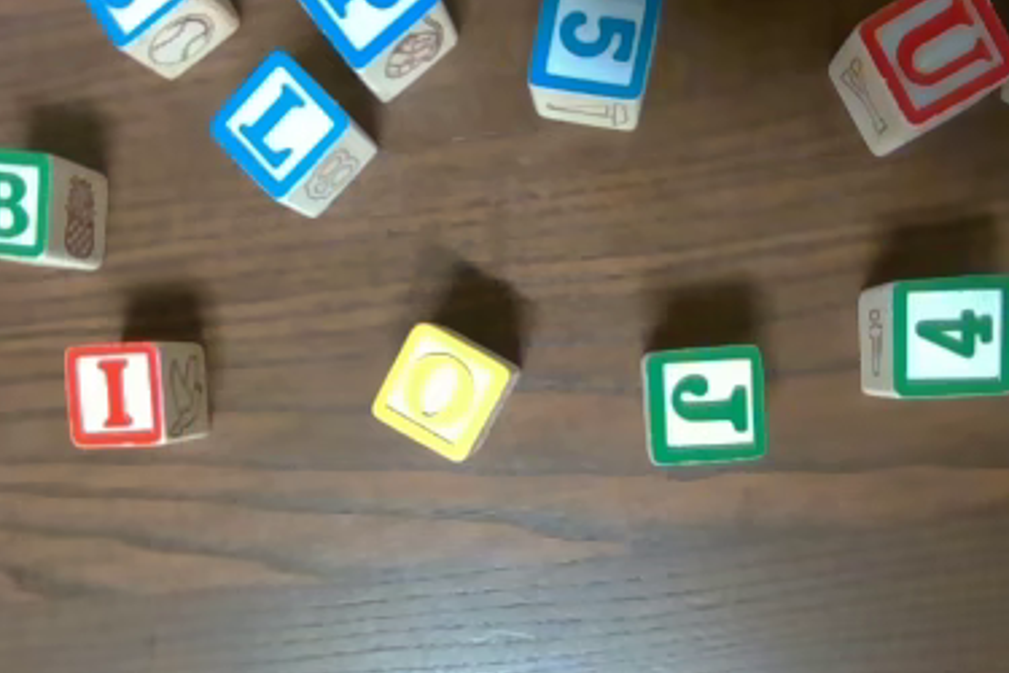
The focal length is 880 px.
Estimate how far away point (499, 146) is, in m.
0.26
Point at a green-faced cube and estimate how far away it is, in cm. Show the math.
Location: (940, 332)
Edge pixels: (936, 281), (942, 396)
Size in the image = √((942 − 936)² + (396 − 281)²) = 115 px
Real size ≈ 2.9 cm
Distance from the camera = focal length × real size / size in the image = 880 × 2.9 / 115 = 22.2 cm
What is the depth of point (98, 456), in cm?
28.8
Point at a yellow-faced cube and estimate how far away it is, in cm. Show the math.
Location: (450, 380)
Edge pixels: (393, 364), (492, 418)
Size in the image = √((492 − 393)² + (418 − 364)²) = 113 px
Real size ≈ 3.1 cm
Distance from the camera = focal length × real size / size in the image = 880 × 3.1 / 113 = 24.1 cm
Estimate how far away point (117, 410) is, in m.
0.25
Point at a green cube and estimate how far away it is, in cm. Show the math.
Location: (30, 200)
Edge pixels: (27, 261), (35, 154)
Size in the image = √((35 − 27)² + (261 − 154)²) = 107 px
Real size ≈ 3.1 cm
Distance from the camera = focal length × real size / size in the image = 880 × 3.1 / 107 = 25.5 cm
